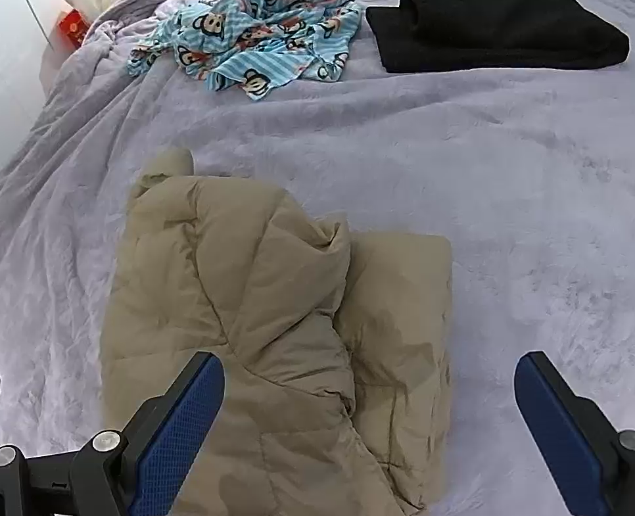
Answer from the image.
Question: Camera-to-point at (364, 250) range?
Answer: 12.7 inches.

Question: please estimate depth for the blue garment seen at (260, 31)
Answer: 26.9 inches.

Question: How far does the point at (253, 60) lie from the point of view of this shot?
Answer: 24.8 inches.

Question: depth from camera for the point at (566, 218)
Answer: 16.2 inches.

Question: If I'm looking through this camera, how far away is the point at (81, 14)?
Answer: 61.1 inches.

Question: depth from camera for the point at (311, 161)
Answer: 21.0 inches.

